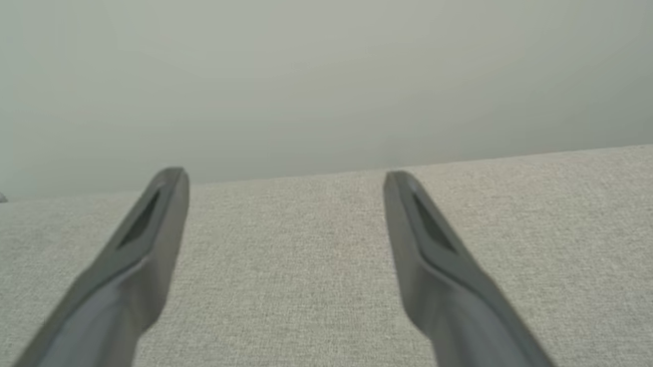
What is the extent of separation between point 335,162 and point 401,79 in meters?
0.152

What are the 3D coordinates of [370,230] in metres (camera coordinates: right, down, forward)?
(0.032, 0.034, 0.373)

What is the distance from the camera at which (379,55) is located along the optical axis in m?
0.618

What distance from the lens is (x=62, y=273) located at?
1.227 feet

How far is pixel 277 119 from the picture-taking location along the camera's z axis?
2.237 feet

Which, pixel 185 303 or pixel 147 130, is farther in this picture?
pixel 147 130

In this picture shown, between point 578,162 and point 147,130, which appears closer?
point 578,162

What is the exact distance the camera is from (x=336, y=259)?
1.144 ft

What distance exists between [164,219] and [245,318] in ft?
0.765

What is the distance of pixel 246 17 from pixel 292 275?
0.389 meters

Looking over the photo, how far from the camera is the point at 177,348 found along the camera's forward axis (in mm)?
295

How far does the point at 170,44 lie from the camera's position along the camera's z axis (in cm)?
63.5

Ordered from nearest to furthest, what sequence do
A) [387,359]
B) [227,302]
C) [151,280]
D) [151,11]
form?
[151,280], [387,359], [227,302], [151,11]

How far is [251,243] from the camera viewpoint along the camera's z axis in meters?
0.376

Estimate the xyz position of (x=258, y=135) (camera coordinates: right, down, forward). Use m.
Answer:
(-0.098, -0.068, 0.700)

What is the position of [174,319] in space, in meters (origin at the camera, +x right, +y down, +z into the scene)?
(-0.098, 0.087, 0.316)

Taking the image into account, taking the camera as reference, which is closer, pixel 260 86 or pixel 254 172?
pixel 260 86

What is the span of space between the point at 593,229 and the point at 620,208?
35mm

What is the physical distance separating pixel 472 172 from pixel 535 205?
73mm

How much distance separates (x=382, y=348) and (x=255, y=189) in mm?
225

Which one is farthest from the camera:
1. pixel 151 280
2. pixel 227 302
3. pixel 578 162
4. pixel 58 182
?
pixel 58 182

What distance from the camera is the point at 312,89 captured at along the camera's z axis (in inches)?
25.70

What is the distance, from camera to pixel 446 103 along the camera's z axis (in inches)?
25.42
